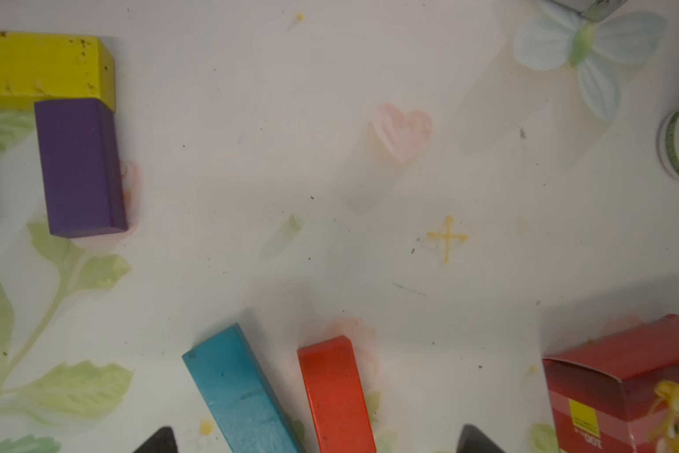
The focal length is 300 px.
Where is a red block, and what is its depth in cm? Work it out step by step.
Position in the image: (328, 362)
Edge pixels: (311, 409), (363, 397)
Size in the image = √((363 - 311)² + (409 - 397)²) = 53 px
True size ≈ 2.9 cm
Depth = focal length · true size / size in the image = 300 · 2.9 / 53 = 16.4 cm
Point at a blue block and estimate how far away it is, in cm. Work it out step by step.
Position in the image: (223, 365)
Edge pixels: (224, 435), (280, 405)
Size in the image = √((280 - 224)² + (435 - 405)²) = 64 px
True size ≈ 3.1 cm
Depth = focal length · true size / size in the image = 300 · 3.1 / 64 = 14.5 cm
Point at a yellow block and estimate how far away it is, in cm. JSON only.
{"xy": [5, 70], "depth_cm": 14.0}
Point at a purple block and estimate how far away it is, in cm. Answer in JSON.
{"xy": [76, 132], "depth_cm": 14.3}
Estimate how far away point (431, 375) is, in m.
0.179
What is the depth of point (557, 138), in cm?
19.2
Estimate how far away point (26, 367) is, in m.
0.152
